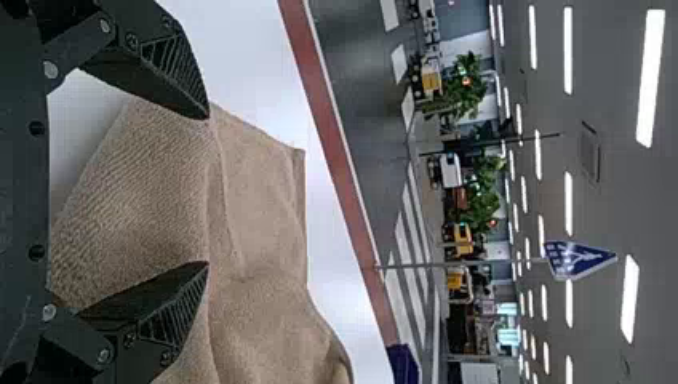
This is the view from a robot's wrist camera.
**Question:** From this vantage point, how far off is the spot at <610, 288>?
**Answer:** 4731 millimetres

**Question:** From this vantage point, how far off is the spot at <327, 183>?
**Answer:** 473 millimetres

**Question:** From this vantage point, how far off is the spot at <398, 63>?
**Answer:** 6907 millimetres

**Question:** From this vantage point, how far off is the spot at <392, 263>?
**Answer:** 4281 millimetres

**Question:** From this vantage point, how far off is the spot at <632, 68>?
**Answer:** 3525 millimetres

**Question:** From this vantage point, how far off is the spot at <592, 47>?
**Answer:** 4416 millimetres

